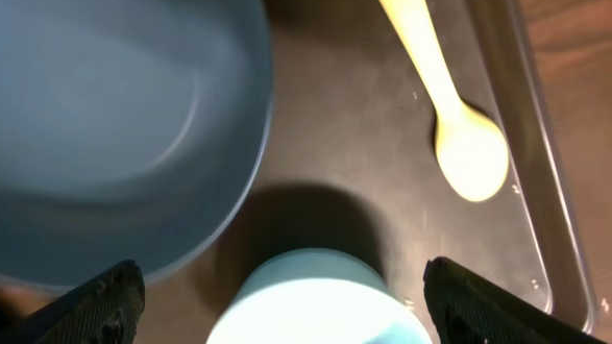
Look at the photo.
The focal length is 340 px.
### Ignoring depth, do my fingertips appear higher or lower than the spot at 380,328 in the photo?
The fingertips are higher in the photo.

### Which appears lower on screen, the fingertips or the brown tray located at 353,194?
In the image, the fingertips appear lower than the brown tray located at 353,194.

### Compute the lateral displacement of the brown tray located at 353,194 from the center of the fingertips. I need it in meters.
The lateral move that lines the hand up with the brown tray located at 353,194 is 0.043 meters to the right.

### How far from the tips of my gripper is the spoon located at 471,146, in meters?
Straight-line range from the fingertips to the spoon located at 471,146: 0.135 meters.

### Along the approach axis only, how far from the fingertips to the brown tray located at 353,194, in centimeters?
The remaining forward travel before the fingers are even with the brown tray located at 353,194 is 9.5 centimeters.

